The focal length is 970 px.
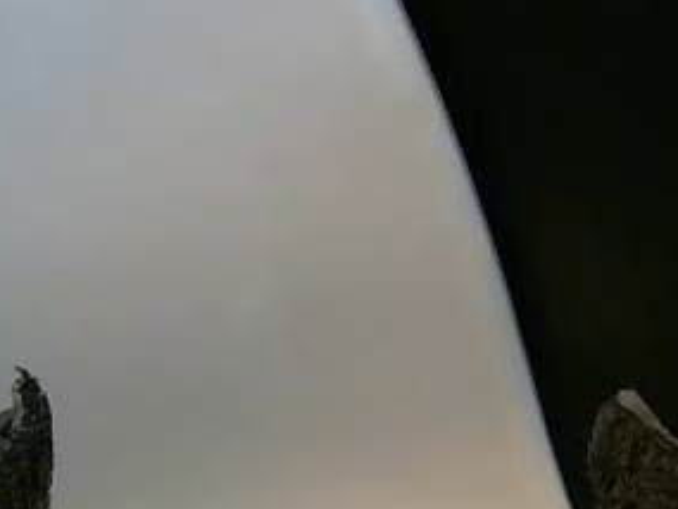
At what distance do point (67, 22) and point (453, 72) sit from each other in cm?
15.3

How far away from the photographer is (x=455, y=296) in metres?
0.420

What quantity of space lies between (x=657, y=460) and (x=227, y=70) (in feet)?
1.026

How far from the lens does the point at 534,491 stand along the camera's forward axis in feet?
1.452

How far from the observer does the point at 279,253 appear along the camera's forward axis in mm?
414

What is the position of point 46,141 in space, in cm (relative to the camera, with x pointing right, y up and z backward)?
(-11.9, 4.6, -38.6)

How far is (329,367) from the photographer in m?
0.434

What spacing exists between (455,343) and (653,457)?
12.99 inches

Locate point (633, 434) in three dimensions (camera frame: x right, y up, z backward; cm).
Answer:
(3.1, -1.9, -10.4)

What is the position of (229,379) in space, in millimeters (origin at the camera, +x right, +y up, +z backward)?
(-50, -57, -432)

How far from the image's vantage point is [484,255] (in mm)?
412

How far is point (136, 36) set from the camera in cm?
37.9

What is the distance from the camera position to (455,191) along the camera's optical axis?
15.84 inches

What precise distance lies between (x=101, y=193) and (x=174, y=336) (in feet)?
0.235

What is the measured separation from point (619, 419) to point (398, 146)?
296mm

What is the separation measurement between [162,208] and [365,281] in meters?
0.092

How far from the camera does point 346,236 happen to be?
412 mm

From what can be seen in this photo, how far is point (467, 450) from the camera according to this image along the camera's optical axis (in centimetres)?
44.4
